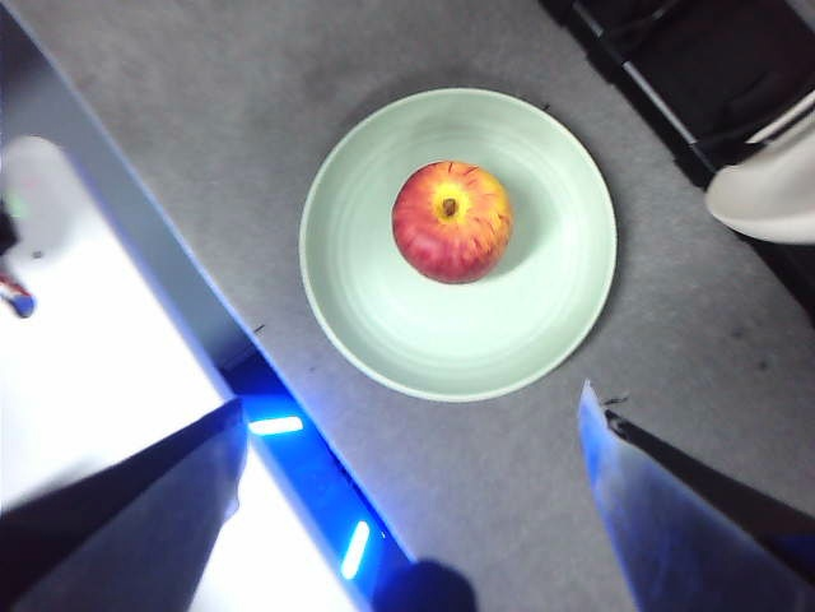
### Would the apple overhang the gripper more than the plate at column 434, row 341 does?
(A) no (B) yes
(A) no

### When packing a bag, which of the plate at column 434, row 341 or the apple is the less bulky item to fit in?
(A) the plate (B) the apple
(B) the apple

